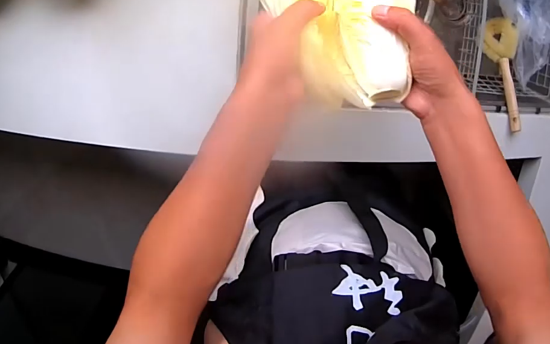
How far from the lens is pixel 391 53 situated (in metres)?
0.331

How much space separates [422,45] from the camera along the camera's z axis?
30.9 cm

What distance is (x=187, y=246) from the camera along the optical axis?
1.082 ft

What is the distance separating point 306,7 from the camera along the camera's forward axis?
1.113 ft

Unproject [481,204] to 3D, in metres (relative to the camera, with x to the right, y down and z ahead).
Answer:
(0.194, 0.040, 0.318)

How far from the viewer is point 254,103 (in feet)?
1.081

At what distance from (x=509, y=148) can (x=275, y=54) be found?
55.9 cm

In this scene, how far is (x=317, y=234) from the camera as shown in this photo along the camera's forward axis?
0.476 metres

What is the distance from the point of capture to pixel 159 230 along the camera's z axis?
339 mm

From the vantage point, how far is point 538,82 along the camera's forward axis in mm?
631

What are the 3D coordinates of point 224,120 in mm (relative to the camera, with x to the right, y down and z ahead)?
(-46, -46, 336)

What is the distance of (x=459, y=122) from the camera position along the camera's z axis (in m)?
0.326

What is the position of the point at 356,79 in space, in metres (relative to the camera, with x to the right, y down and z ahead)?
(0.084, -0.093, 0.366)
